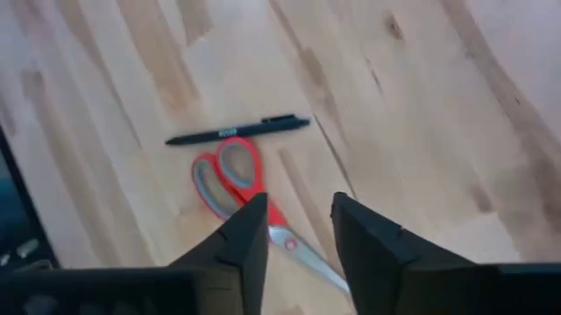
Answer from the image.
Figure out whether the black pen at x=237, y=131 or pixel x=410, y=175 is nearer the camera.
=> pixel x=410, y=175
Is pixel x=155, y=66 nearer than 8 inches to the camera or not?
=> no
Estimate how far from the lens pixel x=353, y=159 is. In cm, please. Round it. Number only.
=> 23
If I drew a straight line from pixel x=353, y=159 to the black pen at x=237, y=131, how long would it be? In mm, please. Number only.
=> 103
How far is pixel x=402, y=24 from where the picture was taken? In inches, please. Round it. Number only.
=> 8
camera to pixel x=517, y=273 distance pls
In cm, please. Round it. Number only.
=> 4
